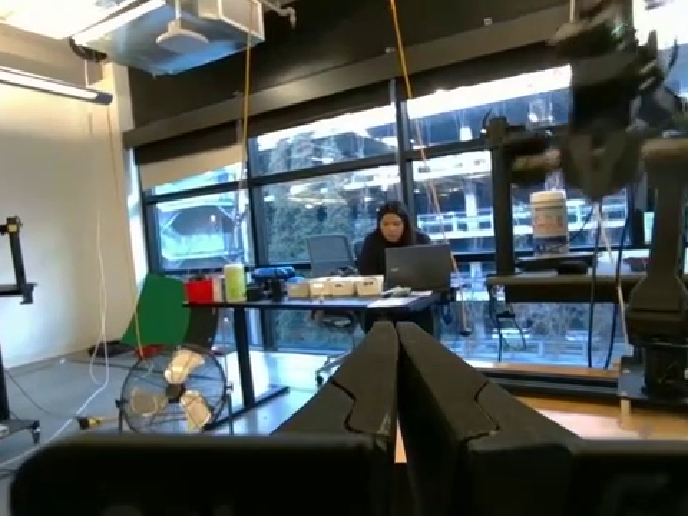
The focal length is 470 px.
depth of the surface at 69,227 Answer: I'd estimate 4.3 metres.
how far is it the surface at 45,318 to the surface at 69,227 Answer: approx 0.9 metres
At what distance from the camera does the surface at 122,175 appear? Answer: Roughly 4.7 metres.
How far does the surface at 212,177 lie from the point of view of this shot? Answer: It's roughly 4.4 metres from the lens.
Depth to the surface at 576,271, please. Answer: Roughly 1.1 metres from the viewpoint.
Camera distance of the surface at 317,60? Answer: That's 3.7 metres.
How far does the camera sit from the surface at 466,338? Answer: 2.9 metres.
